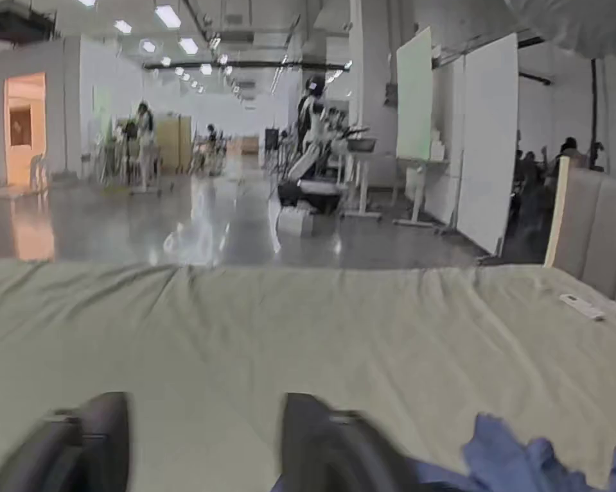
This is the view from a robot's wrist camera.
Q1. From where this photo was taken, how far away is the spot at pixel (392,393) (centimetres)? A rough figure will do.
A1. 54 cm

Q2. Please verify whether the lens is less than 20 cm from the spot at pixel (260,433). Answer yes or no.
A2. no

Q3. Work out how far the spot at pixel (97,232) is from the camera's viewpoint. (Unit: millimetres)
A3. 3048 mm

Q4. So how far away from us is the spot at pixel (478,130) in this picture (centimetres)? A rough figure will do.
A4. 305 cm

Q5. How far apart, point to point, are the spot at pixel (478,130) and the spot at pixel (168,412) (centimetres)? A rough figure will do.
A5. 338 cm

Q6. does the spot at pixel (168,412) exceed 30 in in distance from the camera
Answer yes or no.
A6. no

